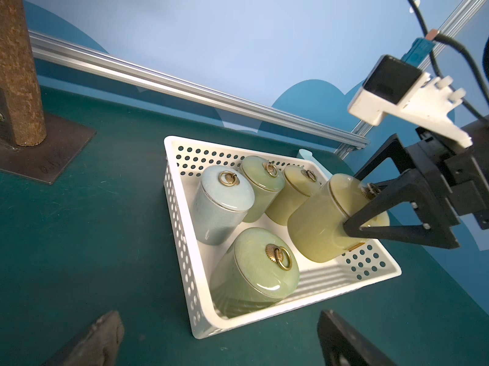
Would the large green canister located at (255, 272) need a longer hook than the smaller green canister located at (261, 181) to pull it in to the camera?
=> no
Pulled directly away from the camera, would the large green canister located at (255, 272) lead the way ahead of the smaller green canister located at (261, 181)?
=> no
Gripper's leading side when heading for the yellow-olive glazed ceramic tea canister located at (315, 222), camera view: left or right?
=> right
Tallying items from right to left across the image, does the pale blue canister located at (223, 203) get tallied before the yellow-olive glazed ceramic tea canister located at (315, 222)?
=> no
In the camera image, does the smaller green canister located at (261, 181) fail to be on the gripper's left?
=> yes
